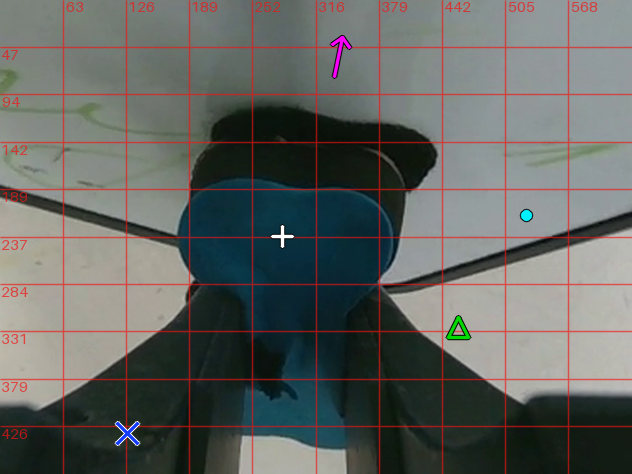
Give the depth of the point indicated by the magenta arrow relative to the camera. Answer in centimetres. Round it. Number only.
10
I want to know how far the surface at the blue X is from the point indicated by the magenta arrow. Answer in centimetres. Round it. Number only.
6
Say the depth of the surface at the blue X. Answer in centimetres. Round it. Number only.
7
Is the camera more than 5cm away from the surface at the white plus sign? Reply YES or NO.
YES
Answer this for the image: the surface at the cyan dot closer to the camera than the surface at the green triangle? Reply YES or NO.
YES
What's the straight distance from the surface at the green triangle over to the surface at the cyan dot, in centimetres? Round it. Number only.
8
